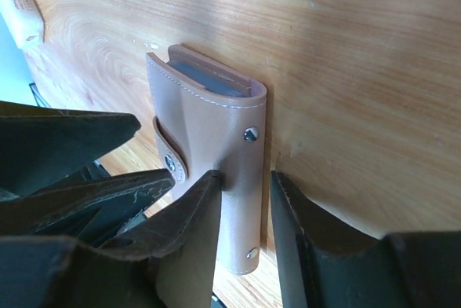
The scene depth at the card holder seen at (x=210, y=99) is 131 millimetres.
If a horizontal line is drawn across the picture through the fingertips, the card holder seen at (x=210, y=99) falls above it.
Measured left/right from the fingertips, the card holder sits 9 millimetres left.
